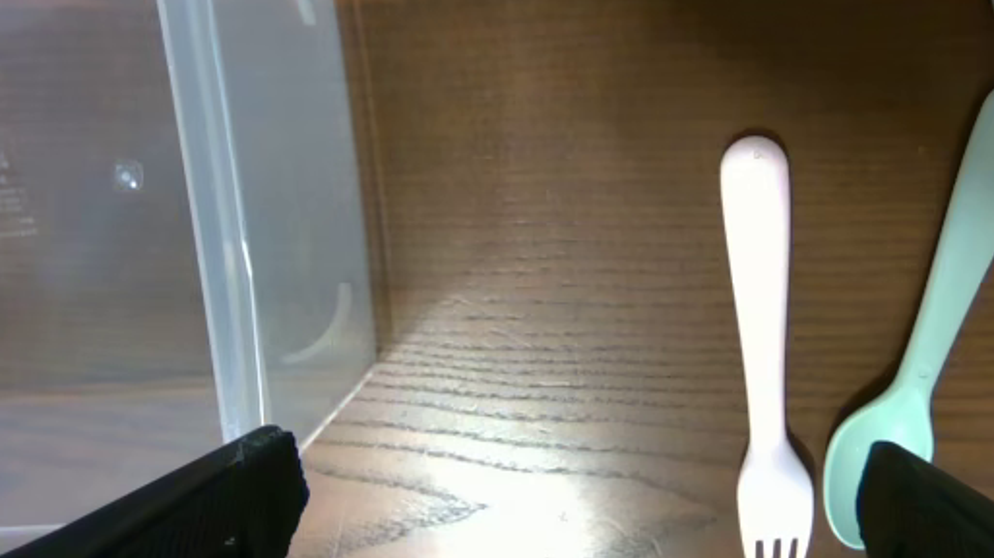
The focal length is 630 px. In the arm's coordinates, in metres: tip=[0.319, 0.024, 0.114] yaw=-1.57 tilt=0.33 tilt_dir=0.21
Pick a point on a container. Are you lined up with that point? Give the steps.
Container: pixel (165, 318)
Where the gripper would land: (598, 316)
Gap right in the picture ≈ -0.164 m
Gap up in the picture ≈ -0.005 m
Picture right, in the arm's axes = (cos(yaw), sin(yaw)) = (cos(-1.57), sin(-1.57)) = (0.001, -1.000)
Picture up, in the arm's axes = (-sin(yaw), cos(yaw)) = (1.000, 0.001)
Move = gap right × picture right + gap up × picture up = -0.164 × (0.001, -1.000) + (-0.005) × (1.000, 0.001) = (-0.005, 0.164) m
New position = tip + move = (0.319, 0.024) + (-0.005, 0.164) = (0.314, 0.188) m
Length of the move = √((-0.005)² + 0.164²) = 0.164 m
Lined up (within 0.02 m)? 0.164 ≥ 0.02, so no
